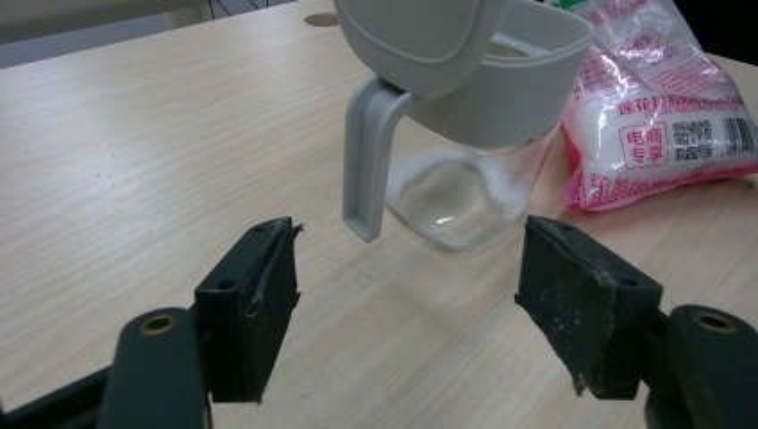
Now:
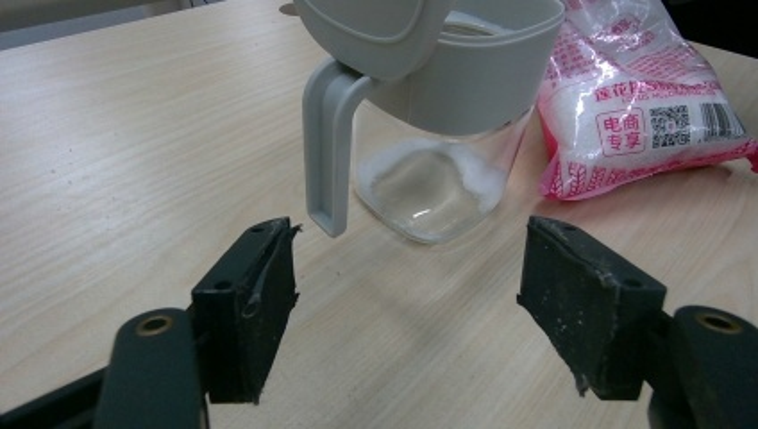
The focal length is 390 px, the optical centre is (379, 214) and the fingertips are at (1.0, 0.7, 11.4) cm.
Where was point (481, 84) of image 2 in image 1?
[515, 102]
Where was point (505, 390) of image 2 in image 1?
[532, 391]
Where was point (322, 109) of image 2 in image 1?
[364, 123]
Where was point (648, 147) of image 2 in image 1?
[670, 160]
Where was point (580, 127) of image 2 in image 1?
[603, 140]
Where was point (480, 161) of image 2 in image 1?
[507, 172]
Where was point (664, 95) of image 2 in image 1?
[687, 109]
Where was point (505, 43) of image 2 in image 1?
[540, 64]
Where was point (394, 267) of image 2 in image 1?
[423, 271]
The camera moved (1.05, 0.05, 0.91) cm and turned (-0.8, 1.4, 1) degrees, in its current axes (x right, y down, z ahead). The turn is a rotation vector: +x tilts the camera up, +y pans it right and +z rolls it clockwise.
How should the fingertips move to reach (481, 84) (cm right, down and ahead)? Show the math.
Match in image 1: (515, 102)
Lens distortion: small
Without the rotation = (515, 102) rotated by (0.8, -1.4, -1) degrees = (503, 95)
Disparity in x = 503 − 481 = 22 px
Pixels from centre = 503 − 379 = 124 px
Depth = (focal length × move right − pixels from centre × move ahead) / disparity = (390 × 1.05 − 124 × 0.91) / 22 = (409.5 − 112.84) / 22 = 296.66 / 22 = 13.5 cm
Right of the camera = (x − centre x) × depth / focal length = (481 − 379) × 13.5 / 390 = 3.5 cm
Down from the camera = (y − centre y) × depth / focal length = (84 − 214) × 13.5 / 390 = -4.5 cm
From the fingertips = (right, down, depth) − fingertips = (3.5, -4.5, 13.5) − (1.0, 0.7, 11.4) = (2.5, -5.2, 2.1) cm
Between the fingers? no
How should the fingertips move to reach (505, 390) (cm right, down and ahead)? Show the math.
Match in image 1: (532, 391)
Lens distortion: small
Without the rotation = (532, 391) rotated by (0.8, -1.4, -1) degrees = (523, 380)
Disparity in x = 523 − 505 = 18 px
Pixels from centre = 523 − 379 = 144 px
Depth = (focal length × move right − pixels from centre × move ahead) / disparity = (390 × 1.05 − 144 × 0.91) / 18 = (409.5 − 131.04) / 18 = 278.46 / 18 = 15.5 cm
Right of the camera = (x − centre x) × depth / focal length = (505 − 379) × 15.5 / 390 = 5.0 cm
Down from the camera = (y − centre y) × depth / focal length = (390 − 214) × 15.5 / 390 = 7.0 cm
From the fingertips = (right, down, depth) − fingertips = (5.0, 7.0, 15.5) − (1.0, 0.7, 11.4) = (4.0, 6.3, 4.1) cm
Between the fingers? no
